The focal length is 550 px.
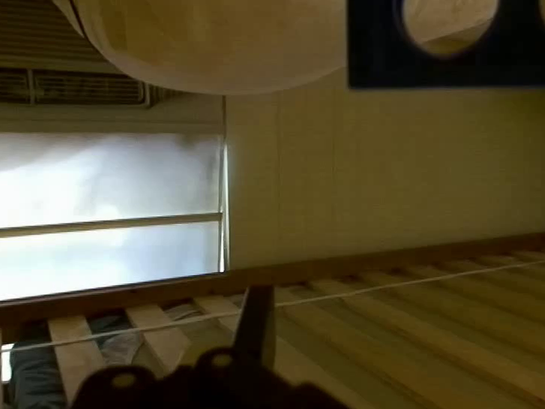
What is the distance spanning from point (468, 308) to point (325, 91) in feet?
2.028

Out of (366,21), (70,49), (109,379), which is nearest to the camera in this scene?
(109,379)

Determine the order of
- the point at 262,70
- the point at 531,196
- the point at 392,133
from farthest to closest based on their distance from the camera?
the point at 531,196
the point at 392,133
the point at 262,70

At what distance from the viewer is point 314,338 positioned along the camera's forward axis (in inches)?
41.19

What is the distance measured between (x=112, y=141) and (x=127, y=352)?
1.488 feet

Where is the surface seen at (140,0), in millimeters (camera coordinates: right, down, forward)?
(-109, -171, 484)

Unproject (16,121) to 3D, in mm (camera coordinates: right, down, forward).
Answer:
(-486, -158, 1113)

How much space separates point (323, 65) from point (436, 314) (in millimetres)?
762

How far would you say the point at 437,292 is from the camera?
130.2 cm

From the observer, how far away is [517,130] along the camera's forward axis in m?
1.619

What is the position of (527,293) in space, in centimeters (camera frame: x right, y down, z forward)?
(61.8, 21.6, 127.7)

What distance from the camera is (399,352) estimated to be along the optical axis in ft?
3.206

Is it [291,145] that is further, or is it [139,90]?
[291,145]

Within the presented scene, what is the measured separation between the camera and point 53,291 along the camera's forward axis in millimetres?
1190

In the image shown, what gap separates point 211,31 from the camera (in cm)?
47.3

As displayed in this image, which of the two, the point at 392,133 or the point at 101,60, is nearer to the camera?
the point at 101,60

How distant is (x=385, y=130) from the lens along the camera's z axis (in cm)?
143.9

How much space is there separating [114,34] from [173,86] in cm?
12.9

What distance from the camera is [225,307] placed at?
3.843ft

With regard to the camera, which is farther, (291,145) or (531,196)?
(531,196)

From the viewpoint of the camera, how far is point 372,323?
111.6 cm

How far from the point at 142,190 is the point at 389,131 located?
0.652 m

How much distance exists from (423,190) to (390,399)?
810 millimetres
